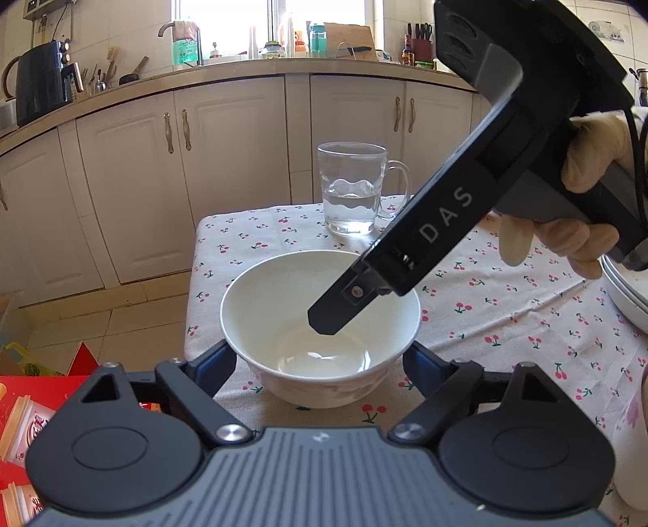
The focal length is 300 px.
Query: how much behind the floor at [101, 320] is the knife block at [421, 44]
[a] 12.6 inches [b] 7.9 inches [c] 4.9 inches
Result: b
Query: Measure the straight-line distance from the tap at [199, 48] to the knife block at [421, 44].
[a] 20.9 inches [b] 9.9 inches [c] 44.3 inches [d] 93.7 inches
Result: c
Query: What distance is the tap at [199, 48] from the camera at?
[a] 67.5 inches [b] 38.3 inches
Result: b
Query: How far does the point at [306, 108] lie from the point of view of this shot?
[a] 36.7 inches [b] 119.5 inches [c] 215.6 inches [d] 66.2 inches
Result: a
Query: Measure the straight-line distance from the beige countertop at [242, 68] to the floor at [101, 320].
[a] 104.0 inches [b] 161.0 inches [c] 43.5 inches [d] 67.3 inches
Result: c
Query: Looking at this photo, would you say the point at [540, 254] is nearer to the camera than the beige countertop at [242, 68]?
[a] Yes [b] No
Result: a
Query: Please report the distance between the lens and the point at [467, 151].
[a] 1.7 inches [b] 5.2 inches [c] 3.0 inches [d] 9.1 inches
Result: c
